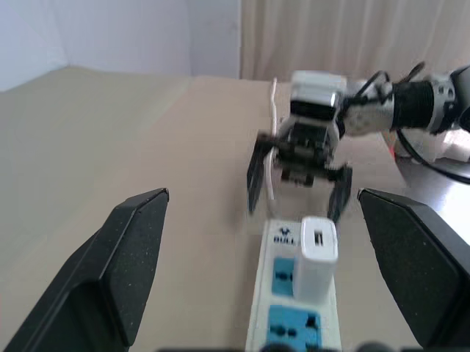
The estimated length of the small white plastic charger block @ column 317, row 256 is 6.0 centimetres.
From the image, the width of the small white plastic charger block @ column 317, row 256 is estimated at 2.4 centimetres.
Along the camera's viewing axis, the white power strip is 24.9 centimetres out.
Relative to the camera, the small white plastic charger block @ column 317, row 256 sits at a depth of 18.0 centimetres.
